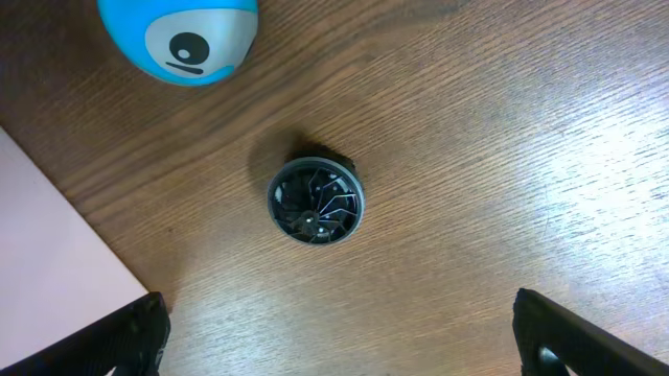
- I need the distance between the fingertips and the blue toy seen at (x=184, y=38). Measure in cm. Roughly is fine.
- Approximately 11 cm.
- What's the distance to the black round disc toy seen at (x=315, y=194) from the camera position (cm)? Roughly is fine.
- Approximately 18 cm.
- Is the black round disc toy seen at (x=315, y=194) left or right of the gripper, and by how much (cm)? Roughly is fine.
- Left: 1 cm.
